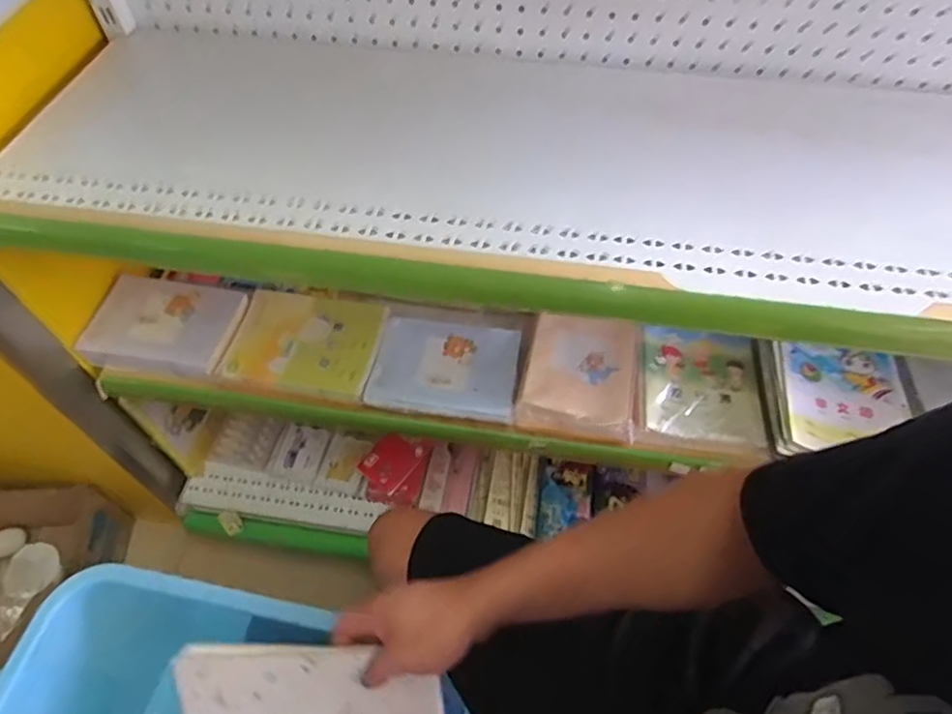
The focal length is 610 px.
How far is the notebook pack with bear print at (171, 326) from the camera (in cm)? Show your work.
Opposite edges: (92, 318), (231, 338)
Actual span ≈ 18.0 cm
Span in pixels = sqrt((231 - 92)^2 + (338 - 318)^2) = 140 px
Distance = focal length * actual span / span in pixels = 610 * 18.0 / 140 = 78.4 cm
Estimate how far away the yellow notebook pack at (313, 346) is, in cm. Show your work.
Opposite edges: (235, 334), (375, 355)
Actual span ≈ 18.2 cm
Span in pixels = sqrt((375 - 235)^2 + (355 - 334)^2) = 142 px
Distance = focal length * actual span / span in pixels = 610 * 18.2 / 142 = 78.2 cm
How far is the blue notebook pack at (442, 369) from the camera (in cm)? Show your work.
Opposite edges: (374, 360), (517, 379)
Actual span ≈ 17.8 cm
Span in pixels = sqrt((517 - 374)^2 + (379 - 360)^2) = 144 px
Distance = focal length * actual span / span in pixels = 610 * 17.8 / 144 = 75.4 cm
